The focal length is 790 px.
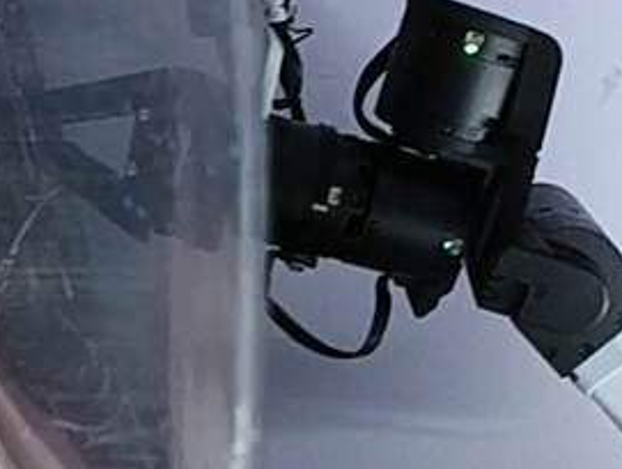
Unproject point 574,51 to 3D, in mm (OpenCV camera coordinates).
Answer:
(195, -132, 548)

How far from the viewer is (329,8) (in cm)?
54.4

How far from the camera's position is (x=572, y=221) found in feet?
1.119

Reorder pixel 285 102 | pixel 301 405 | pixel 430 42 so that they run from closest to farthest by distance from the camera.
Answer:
pixel 430 42 < pixel 285 102 < pixel 301 405

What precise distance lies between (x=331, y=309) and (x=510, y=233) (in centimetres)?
30.1

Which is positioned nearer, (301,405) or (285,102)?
(285,102)

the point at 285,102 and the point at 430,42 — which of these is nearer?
the point at 430,42

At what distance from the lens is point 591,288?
0.326 m

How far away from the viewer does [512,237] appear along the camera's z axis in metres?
0.329

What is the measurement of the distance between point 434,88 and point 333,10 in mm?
247

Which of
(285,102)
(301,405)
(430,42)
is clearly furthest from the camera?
(301,405)

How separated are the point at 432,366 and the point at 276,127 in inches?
14.30

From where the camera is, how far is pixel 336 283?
2.004 ft

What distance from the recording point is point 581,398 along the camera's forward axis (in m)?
0.641

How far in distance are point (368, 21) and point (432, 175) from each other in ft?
0.792

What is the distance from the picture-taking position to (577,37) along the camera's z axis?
54.5 centimetres

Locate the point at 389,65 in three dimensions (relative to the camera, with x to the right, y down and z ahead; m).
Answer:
(0.035, -0.073, 0.338)

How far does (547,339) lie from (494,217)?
6.0 cm

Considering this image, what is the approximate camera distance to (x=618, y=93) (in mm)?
555

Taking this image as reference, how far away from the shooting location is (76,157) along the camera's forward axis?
223mm

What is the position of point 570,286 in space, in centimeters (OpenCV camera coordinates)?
(11.1, 2.1, 32.6)

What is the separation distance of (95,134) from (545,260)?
7.66 inches
